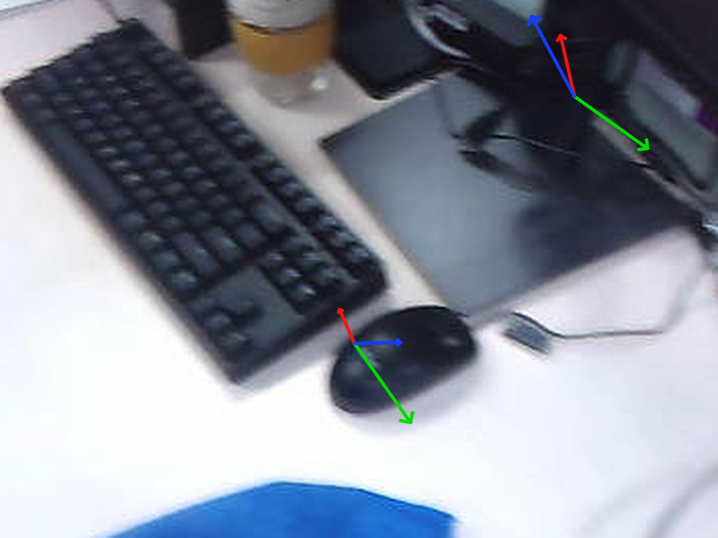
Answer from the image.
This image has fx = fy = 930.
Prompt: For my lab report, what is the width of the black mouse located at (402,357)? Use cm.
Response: 6.0 cm

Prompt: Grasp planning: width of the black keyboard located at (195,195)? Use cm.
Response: 13.7 cm

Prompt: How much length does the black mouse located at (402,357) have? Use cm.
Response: 11.0 cm

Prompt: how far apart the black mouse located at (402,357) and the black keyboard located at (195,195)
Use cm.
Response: 21.3 cm

